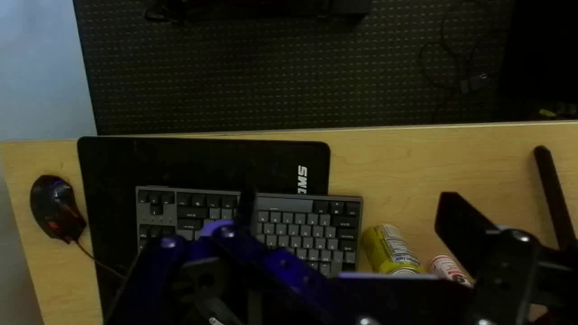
Q: What distance separates the mouse at 54,206 from the spot at pixel 368,192, in centimetres? Tell me briefly.
A: About 49.5 cm apart.
Q: Estimate the camera's range to the mouse at 54,206. Give it in centimetres. Answer in a sentence.
A: It's roughly 52.5 cm from the lens.
Q: How far away from the viewer does the spot at pixel 141,188 sit, in centimetres? Tell me briefly.
A: About 51.6 cm.
Q: Distance of the spot at pixel 349,167 from the lens, in centimetres? Answer in a sentence.
A: The camera is 50.6 cm from the spot at pixel 349,167.
Q: The spot at pixel 349,167 is how far from the spot at pixel 468,164, in centimetres? Answer in a sentence.
A: It's about 17.6 cm.
